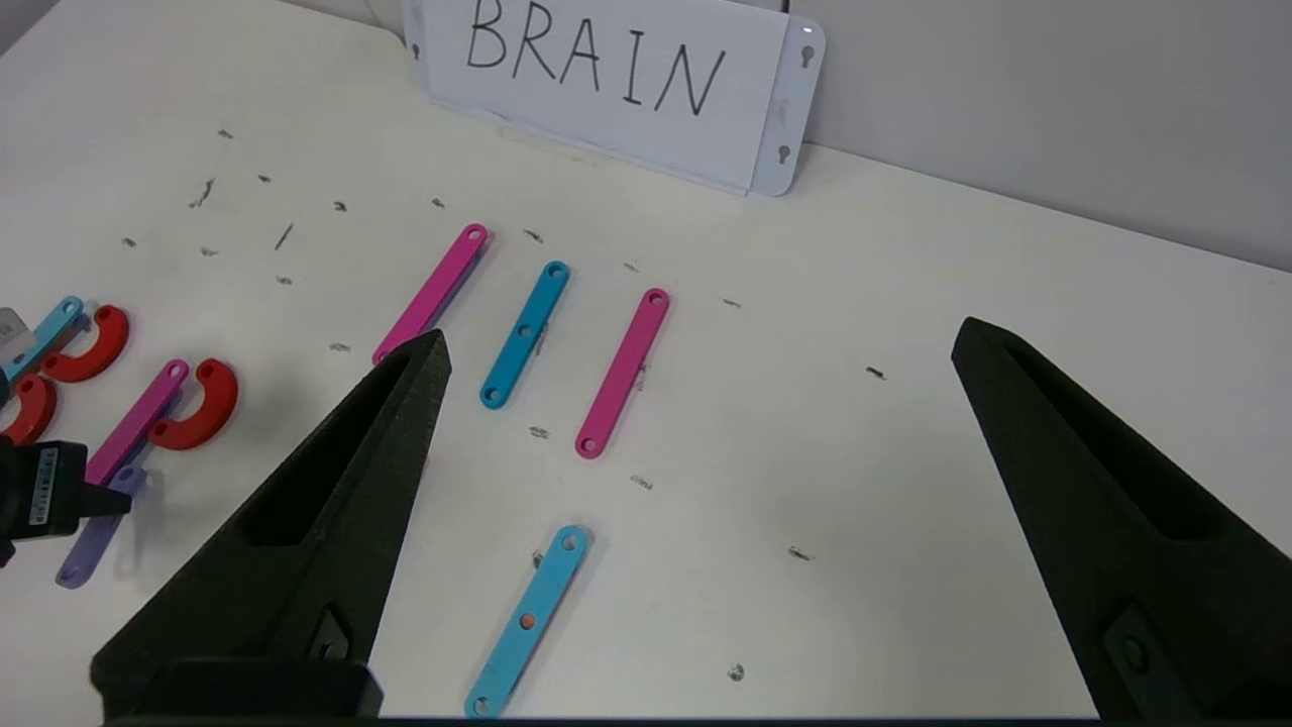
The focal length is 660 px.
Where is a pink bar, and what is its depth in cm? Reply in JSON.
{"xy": [127, 435], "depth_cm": 45.7}
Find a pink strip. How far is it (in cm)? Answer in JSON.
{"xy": [639, 339], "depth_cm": 44.8}
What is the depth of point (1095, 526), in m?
0.093
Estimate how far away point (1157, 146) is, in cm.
39.2
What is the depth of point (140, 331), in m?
0.508
